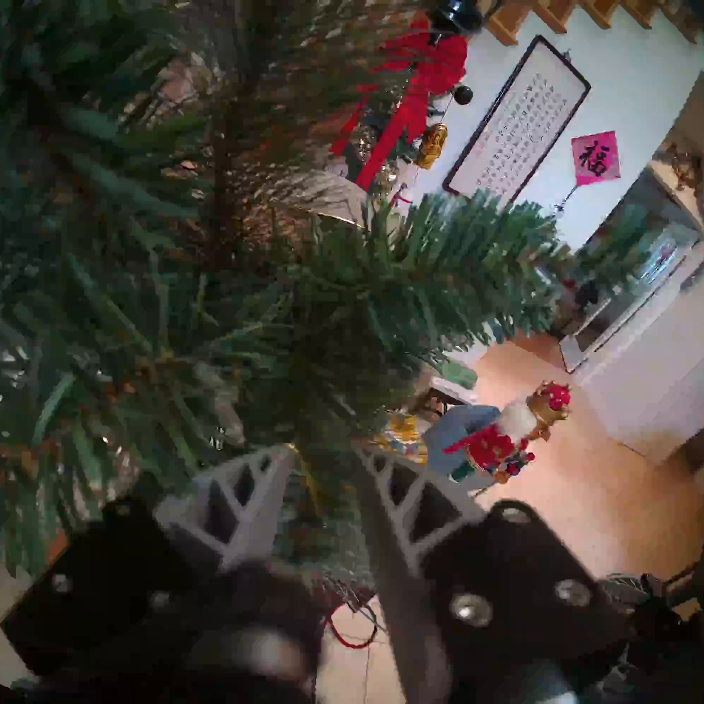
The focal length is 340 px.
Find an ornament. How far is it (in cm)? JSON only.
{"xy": [431, 147], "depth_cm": 83.6}
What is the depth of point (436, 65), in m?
0.728
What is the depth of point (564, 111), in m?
1.161
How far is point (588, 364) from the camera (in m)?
3.362
